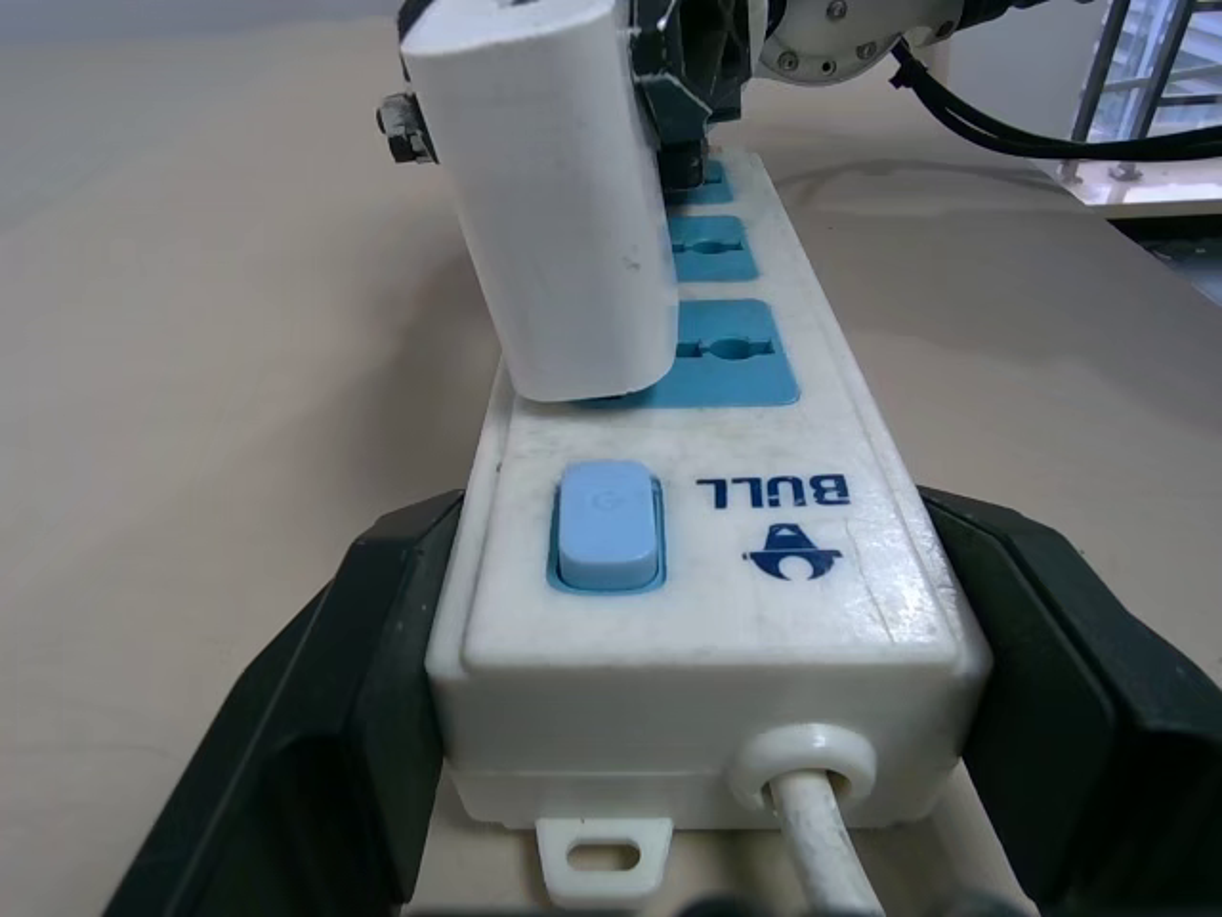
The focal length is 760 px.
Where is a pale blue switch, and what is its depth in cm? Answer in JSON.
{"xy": [608, 549], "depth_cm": 7.9}
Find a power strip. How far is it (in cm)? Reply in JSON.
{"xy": [804, 639], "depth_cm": 7.4}
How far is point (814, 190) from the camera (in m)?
0.258
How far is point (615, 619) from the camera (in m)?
0.076
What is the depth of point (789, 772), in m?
0.078
